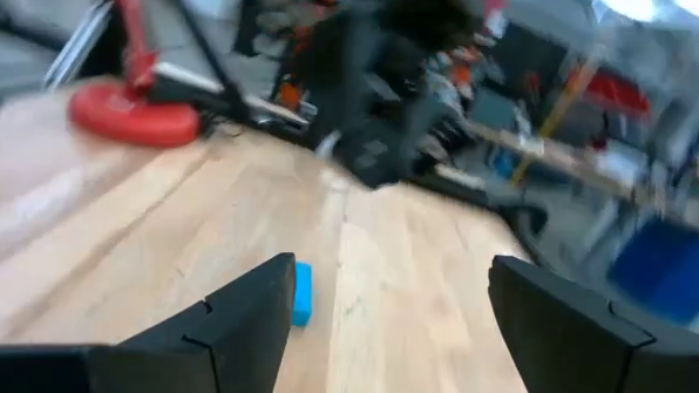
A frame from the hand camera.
What depth would a depth sensor at the camera report for the point at [297, 356]?
[A] 28 centimetres [B] 16 centimetres
Answer: [A] 28 centimetres
I want to know how far the point at [235, 306] is from the camera.
[A] 34 centimetres [B] 7 centimetres [C] 73 centimetres [D] 16 centimetres
Answer: [B] 7 centimetres
Taking the point at [144, 41] as the reference, how far behind it is the point at [45, 55] in depth?
[A] 23 centimetres [B] 5 centimetres [C] 11 centimetres
Answer: [C] 11 centimetres
Find the distance between the point at [167, 357] and the camera.
[A] 39 centimetres [B] 10 centimetres [C] 19 centimetres [D] 5 centimetres
Answer: [D] 5 centimetres
If I drew a straight line from the point at [167, 357] to the point at [638, 59], how long would it be?
[A] 229 centimetres [B] 415 centimetres
Answer: [B] 415 centimetres
Give the depth of the point at [638, 59] relative to the camera.
[A] 571 centimetres [B] 318 centimetres
Answer: [B] 318 centimetres
How far is the point at [619, 275] from where the picture was taken?
[A] 177 centimetres [B] 107 centimetres [C] 65 centimetres [D] 292 centimetres
Answer: [D] 292 centimetres
